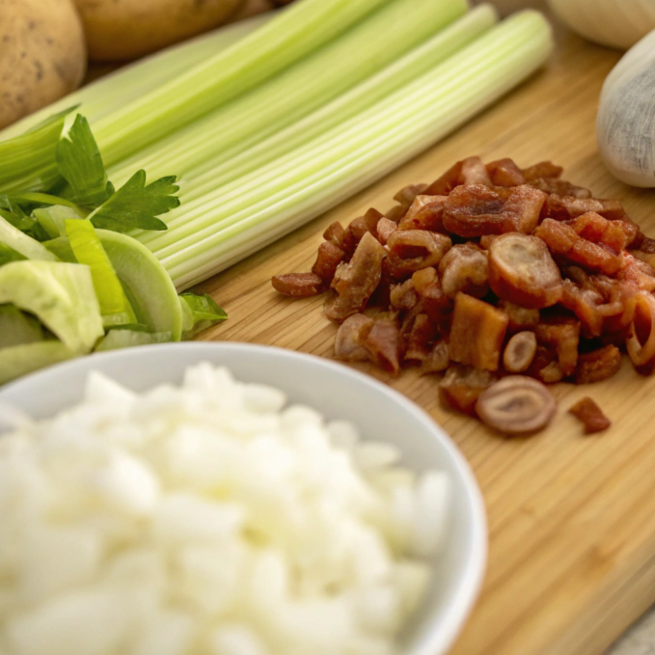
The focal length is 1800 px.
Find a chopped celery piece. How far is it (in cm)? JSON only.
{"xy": [348, 153], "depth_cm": 50.7}
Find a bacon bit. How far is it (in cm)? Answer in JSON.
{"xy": [516, 406], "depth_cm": 42.5}
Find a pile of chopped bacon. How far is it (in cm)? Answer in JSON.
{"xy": [514, 287], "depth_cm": 43.4}
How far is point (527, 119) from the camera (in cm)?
53.9
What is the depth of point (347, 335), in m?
0.448
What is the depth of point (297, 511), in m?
0.365
